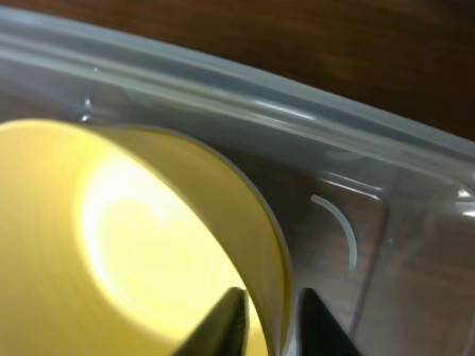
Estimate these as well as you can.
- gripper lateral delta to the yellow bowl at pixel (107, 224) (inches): 2.6 to the left
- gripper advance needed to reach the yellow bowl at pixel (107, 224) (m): 0.049
